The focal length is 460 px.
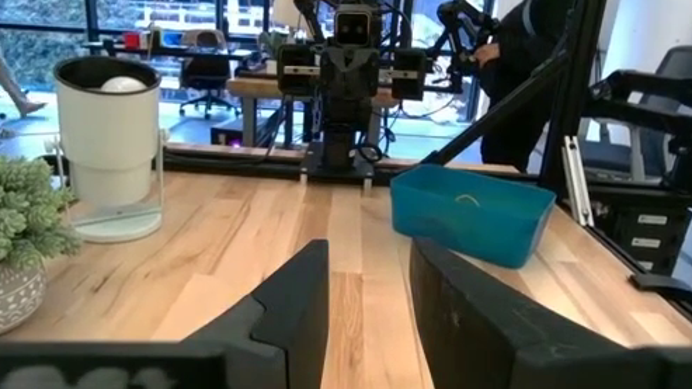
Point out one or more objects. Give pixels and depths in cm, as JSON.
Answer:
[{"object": "bin", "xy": [470, 212], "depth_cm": 53.3}]

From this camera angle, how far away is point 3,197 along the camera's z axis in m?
0.333

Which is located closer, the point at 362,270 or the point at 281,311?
the point at 281,311

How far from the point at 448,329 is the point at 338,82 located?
521 millimetres

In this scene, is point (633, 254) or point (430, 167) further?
point (633, 254)

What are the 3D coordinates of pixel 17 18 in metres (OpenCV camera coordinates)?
(-3.070, -1.639, 4.067)

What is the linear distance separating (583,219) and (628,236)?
0.578 feet

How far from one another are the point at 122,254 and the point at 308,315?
492 millimetres

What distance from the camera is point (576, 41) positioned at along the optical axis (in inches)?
26.64

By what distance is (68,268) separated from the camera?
1.508 ft

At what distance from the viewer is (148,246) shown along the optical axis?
0.518 metres

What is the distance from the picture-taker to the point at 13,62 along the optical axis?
4.192 m

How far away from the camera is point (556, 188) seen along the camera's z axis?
764 millimetres

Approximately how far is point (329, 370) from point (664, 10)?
386.6cm

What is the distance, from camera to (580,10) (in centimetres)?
66.2

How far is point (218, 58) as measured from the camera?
3.948 meters

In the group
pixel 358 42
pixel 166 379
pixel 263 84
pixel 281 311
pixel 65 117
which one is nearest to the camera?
pixel 166 379

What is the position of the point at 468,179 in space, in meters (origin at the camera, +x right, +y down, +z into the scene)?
(0.173, -0.022, 0.650)
